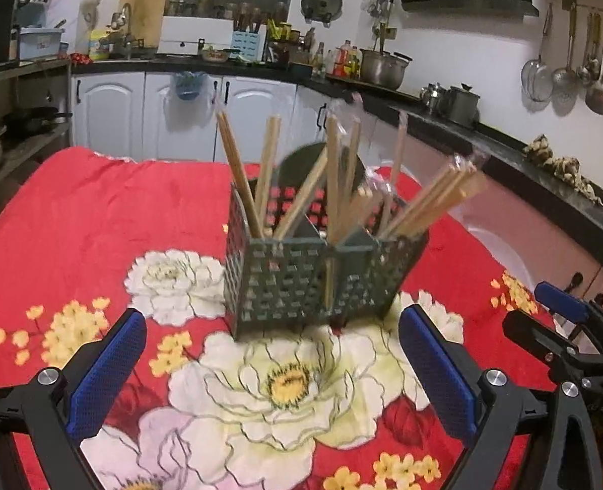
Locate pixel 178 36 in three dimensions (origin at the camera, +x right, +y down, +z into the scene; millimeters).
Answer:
(-787, -1395, 1607)

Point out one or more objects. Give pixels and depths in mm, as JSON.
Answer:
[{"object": "bench", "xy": [32, 230], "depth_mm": 289}, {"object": "dark perforated caddy", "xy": [309, 281], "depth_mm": 262}, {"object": "red cloth", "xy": [82, 220], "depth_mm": 336}]

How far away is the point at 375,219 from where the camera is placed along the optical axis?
33.7cm

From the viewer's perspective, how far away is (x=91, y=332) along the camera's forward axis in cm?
22.1

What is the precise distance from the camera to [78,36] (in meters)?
1.197

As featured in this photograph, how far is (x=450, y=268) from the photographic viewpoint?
1.421ft

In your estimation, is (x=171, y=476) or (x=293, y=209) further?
(x=293, y=209)

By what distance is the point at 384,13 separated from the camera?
156.1 cm

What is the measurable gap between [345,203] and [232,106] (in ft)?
4.806

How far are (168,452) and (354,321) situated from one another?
0.219 metres

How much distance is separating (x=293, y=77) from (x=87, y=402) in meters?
1.756

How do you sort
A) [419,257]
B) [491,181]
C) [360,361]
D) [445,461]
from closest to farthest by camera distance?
[445,461] → [360,361] → [419,257] → [491,181]

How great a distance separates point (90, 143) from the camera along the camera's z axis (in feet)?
4.444

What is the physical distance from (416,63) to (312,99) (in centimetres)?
65.2

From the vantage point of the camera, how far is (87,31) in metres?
1.274

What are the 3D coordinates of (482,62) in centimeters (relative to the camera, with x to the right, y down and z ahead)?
(81.5, -76.4, 100.4)

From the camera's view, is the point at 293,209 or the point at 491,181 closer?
the point at 293,209

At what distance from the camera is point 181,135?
1524 mm
